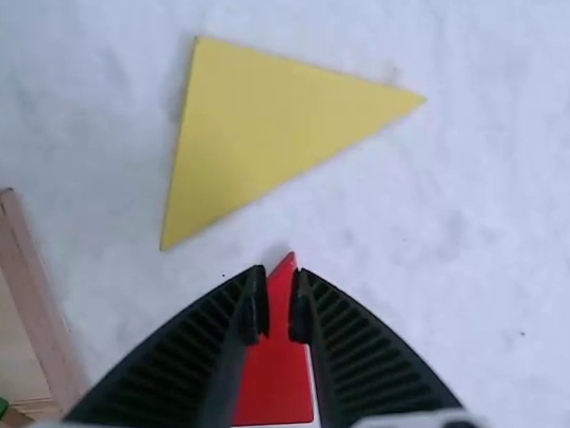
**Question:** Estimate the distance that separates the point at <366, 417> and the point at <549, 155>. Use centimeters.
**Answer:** 11.1 centimetres

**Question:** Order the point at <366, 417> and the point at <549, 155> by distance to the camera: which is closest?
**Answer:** the point at <366, 417>

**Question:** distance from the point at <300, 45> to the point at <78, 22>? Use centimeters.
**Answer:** 6.9 centimetres

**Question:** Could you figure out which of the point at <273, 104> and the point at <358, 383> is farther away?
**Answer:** the point at <273, 104>

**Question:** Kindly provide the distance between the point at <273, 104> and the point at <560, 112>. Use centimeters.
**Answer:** 8.9 centimetres

